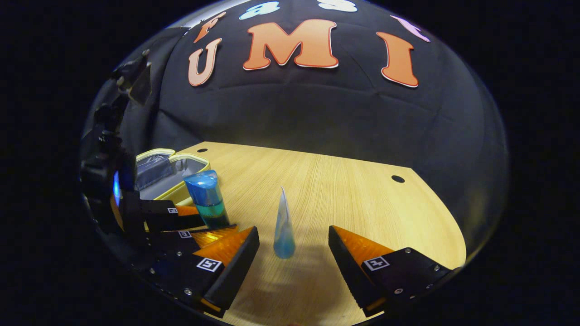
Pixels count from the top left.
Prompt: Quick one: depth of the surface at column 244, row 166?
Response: About 492 mm.

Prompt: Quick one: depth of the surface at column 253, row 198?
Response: About 337 mm.

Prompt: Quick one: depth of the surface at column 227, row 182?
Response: About 397 mm.

